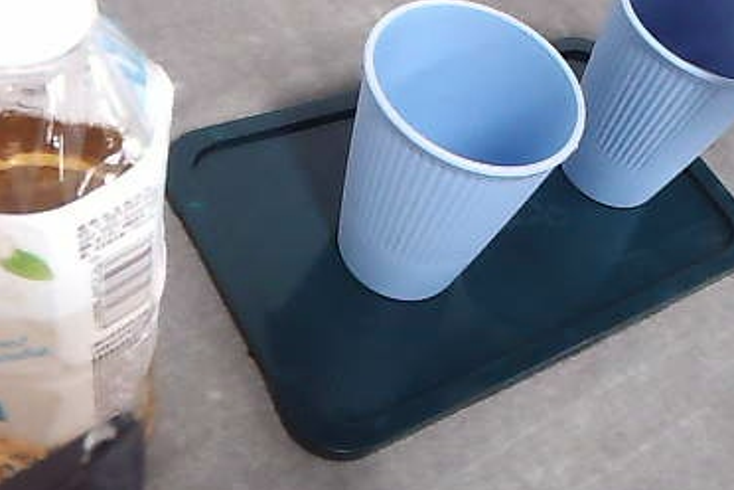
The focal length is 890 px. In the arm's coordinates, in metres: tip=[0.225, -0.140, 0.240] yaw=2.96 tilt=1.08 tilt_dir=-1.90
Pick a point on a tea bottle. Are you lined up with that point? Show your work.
Tea bottle: at (14, 178)
Where the gripper would land if lowered straight down: below the image
Offset right in the image ≈ -0.079 m
Offset up in the image ≈ 0.063 m
Image right, in the arm's axes = (cos(yaw), sin(yaw)) = (cos(2.96), sin(2.96)) = (-0.984, 0.181)
Image up, in the arm's axes = (-sin(yaw), cos(yaw)) = (-0.181, -0.984)
Move = offset right × image right + offset up × image up = -0.079 × (-0.984, 0.181) + 0.063 × (-0.181, -0.984) = (0.066, -0.076) m
New position = tip + move = (0.225, -0.140) + (0.066, -0.076) = (0.291, -0.216) m
Distance to move = √(0.066² + (-0.076)²) = 0.101 m
Lined up (within 0.02 m)? 0.101 ≥ 0.02, so no
